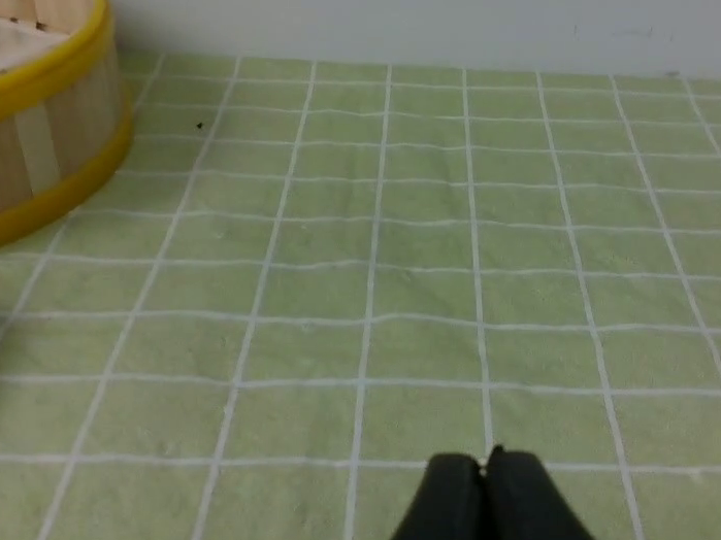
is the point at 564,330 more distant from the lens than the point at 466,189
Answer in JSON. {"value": false}
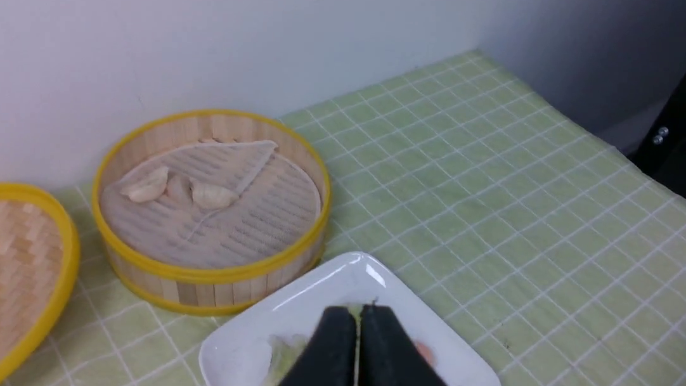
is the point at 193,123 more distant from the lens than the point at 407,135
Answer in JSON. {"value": false}
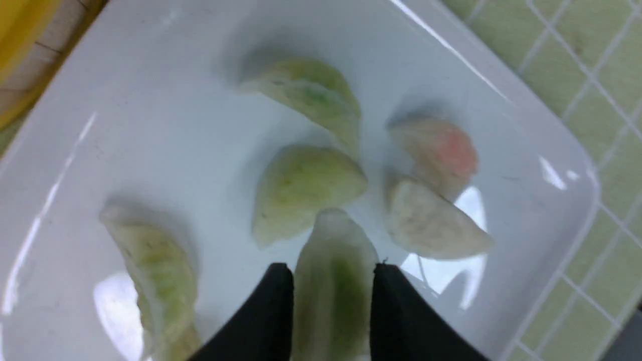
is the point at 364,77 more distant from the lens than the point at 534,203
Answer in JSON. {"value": false}
